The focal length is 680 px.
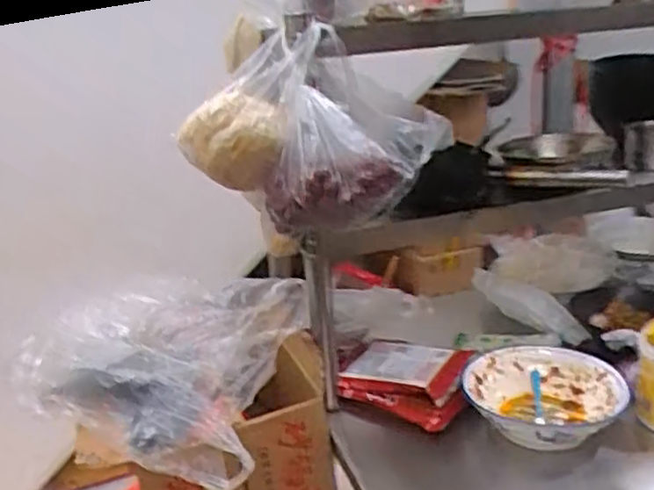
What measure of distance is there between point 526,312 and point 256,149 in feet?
1.968

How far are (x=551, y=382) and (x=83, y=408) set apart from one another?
685mm

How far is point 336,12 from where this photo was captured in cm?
77.8

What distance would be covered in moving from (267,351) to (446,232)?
32.6cm

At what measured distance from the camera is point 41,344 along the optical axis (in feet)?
3.130

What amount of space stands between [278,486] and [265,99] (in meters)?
0.566

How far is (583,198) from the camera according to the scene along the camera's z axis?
1060 millimetres

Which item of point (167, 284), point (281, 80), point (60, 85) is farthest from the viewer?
point (167, 284)

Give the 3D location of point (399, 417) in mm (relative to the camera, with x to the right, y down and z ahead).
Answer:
(110, 262, 1034)

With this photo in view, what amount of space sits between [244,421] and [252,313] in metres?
0.167

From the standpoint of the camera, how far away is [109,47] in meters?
0.884

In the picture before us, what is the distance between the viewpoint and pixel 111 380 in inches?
35.26

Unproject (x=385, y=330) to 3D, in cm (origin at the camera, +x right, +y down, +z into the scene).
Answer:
(10.4, 15.2, 120.7)

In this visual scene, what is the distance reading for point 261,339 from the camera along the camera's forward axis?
103.7cm

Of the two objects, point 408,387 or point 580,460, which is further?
point 408,387

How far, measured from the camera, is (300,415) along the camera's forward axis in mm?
981

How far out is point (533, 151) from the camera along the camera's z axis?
1.100 meters

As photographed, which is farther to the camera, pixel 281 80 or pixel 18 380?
pixel 18 380

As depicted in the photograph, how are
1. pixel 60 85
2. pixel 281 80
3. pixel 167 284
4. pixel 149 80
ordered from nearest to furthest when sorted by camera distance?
1. pixel 281 80
2. pixel 149 80
3. pixel 60 85
4. pixel 167 284

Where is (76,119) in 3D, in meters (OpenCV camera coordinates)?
(-0.366, -0.183, 0.997)

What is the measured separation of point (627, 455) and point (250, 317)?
568mm

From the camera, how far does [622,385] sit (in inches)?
38.37

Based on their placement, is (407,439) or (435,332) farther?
(435,332)
